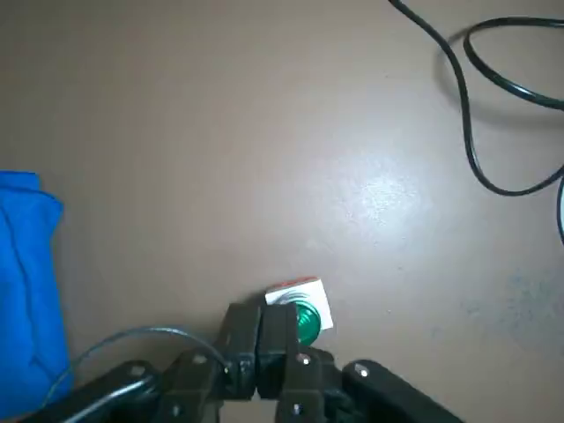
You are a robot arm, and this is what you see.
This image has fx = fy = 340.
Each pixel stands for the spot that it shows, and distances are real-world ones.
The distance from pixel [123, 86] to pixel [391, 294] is 26.2 centimetres.
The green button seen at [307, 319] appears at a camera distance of 18.0 centimetres.
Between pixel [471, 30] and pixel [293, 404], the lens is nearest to pixel [293, 404].
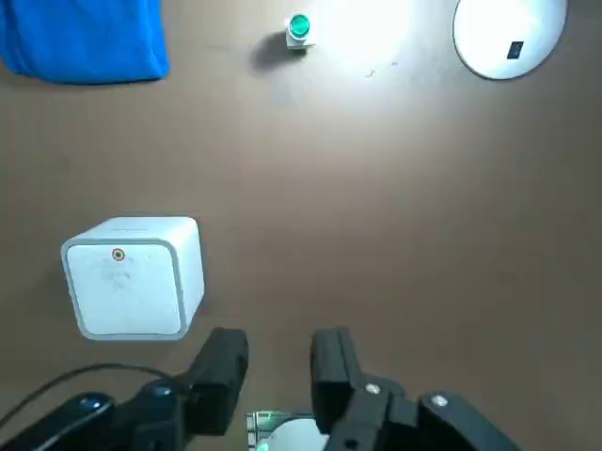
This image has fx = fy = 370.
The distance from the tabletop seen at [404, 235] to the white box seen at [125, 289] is 40.5 centimetres.
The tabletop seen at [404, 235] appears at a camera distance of 56.7 centimetres.
